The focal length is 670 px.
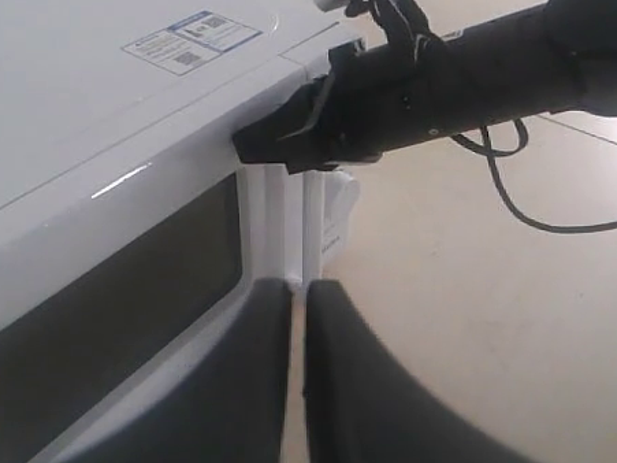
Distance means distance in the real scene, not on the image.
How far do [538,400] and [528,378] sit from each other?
0.02 m

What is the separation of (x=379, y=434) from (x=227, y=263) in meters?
0.42

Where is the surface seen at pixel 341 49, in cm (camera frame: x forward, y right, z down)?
(44.2, 2.2, -12.1)

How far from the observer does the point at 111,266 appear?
0.40m

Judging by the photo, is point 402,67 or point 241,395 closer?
point 241,395

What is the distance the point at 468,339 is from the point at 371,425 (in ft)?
1.86

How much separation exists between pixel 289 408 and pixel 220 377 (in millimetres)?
18

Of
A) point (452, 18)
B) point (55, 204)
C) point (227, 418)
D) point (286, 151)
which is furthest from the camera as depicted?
point (452, 18)

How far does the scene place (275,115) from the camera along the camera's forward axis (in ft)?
1.42

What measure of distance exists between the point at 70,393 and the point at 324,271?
1.002 feet

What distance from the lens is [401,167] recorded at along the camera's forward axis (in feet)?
2.63

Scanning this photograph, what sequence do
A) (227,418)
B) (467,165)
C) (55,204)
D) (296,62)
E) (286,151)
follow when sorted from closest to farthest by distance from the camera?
(227,418), (55,204), (286,151), (296,62), (467,165)

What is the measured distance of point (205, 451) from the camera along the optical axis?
6.5 centimetres

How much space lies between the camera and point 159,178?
394 millimetres

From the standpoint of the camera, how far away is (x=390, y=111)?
0.41 m

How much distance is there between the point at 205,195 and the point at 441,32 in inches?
29.83

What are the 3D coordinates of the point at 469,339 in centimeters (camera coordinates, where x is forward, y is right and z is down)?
(61.5, 14.4, 9.5)

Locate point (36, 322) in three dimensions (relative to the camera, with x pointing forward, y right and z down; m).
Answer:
(0.373, -0.147, 0.049)

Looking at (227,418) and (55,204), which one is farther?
(55,204)

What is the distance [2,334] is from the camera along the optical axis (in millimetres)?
359

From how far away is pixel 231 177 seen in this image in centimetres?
44.9

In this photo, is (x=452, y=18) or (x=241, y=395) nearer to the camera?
(x=241, y=395)

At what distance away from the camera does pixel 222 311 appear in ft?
1.73
